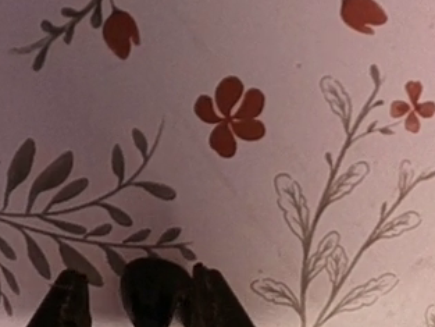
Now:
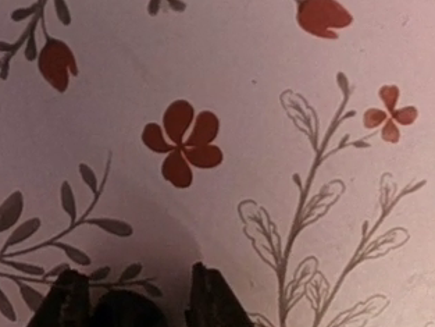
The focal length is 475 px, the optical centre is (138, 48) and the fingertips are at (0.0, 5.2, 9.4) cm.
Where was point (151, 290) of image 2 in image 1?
[187, 253]
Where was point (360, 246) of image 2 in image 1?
[378, 226]
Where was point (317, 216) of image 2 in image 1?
[343, 193]
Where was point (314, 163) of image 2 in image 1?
[345, 144]
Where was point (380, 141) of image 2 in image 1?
[402, 130]
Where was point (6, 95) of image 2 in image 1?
[68, 58]
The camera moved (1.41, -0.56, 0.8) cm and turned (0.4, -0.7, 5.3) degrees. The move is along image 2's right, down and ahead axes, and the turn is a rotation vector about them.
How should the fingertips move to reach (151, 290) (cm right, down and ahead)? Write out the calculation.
Same point in image 1: (187, 253)
Lens distortion: large, but it mostly cancels out here
Without the rotation = (187, 253) rotated by (-0.4, 0.7, -5.3) degrees = (212, 252)
Disparity in x = 212 - 151 = 61 px
Pixels from centre = 212 - 138 = 74 px
Depth = (focal length * move right - pixels from centre * move ahead) / disparity = (475 * 1.41 - 74 * 0.8) / 61 = (669.75 - 59.2) / 61 = 610.55 / 61 = 10.0 cm
Right of the camera ≈ 0.3 cm
Down from the camera ≈ 5.6 cm
From the fingertips = (right, down, depth) - fingertips = (0.3, 5.6, 10.0) - (0.0, 5.2, 9.4) = (0.3, 0.4, 0.6) cm
Would the fingertips close on that exact spot? yes
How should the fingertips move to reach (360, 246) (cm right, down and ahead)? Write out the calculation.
Same point in image 1: (378, 226)
Lens distortion: too large to triangulate
Estimated depth ≈ 9.1 cm
Right of the camera ≈ 4.9 cm
Down from the camera ≈ 4.4 cm
From the fingertips = (right, down, depth) - fingertips = (4.9, 4.4, 9.1) - (0.0, 5.2, 9.4) = (4.9, -0.8, -0.3) cm
Would the fingertips close on that exact spot? maybe
